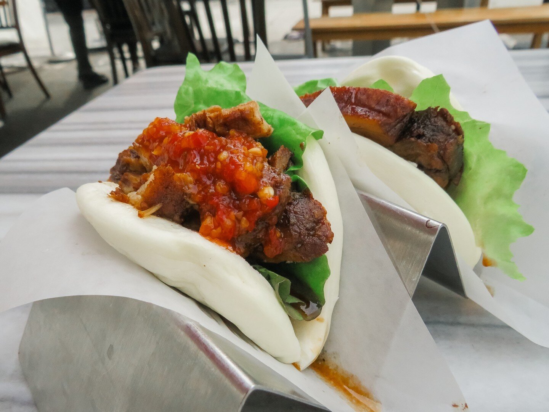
For a two-finger grasp, how wide is the steamed bao bun @ x=223, y=265? approximately 9.1 cm
Is it the green lettuce leaf @ x=285, y=134 or the steamed bao bun @ x=223, y=265 that's farther from the camera? the green lettuce leaf
How far off is the steamed bao bun @ x=223, y=265 from the green lettuce leaf @ x=285, y=134? approximately 6.1 cm
